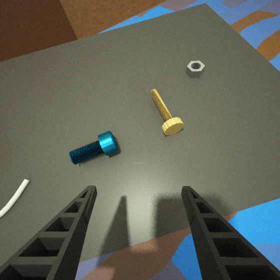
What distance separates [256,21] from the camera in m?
0.31

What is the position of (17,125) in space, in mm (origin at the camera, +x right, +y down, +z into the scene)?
(-214, -26, 260)

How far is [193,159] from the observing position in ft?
0.65

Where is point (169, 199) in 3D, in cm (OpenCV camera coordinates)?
(3.5, 7.2, 18.0)

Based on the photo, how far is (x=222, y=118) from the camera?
220mm

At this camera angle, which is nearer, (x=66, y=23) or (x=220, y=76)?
(x=220, y=76)

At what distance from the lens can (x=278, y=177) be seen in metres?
0.18

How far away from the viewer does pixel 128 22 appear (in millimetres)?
365

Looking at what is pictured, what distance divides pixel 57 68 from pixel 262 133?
15.33 inches

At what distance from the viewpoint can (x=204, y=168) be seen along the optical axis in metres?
0.19

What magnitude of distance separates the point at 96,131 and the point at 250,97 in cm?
24.6

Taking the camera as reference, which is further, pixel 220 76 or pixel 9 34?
pixel 9 34

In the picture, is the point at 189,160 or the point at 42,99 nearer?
the point at 189,160

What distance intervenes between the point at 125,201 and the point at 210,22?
15.87 inches

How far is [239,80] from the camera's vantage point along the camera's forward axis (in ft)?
0.81

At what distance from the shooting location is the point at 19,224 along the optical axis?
18.7cm

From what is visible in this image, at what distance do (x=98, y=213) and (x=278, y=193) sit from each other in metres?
0.21
